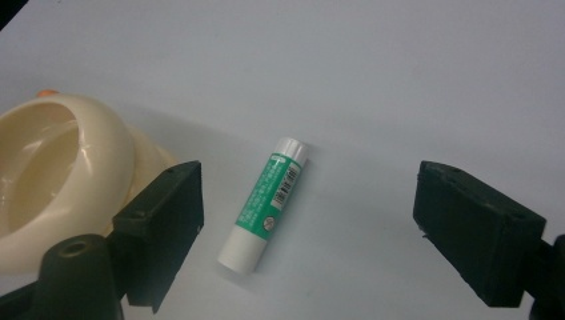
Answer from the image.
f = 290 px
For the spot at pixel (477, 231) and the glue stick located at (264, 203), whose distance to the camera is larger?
The glue stick located at (264, 203) is deeper.
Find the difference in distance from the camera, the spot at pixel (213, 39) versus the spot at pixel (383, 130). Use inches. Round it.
3 inches, approximately.
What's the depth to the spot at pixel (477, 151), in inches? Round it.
8 inches or so.
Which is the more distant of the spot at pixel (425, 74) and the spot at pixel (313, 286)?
The spot at pixel (425, 74), I'd say.
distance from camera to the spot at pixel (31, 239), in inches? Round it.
The camera is 5 inches from the spot at pixel (31, 239).
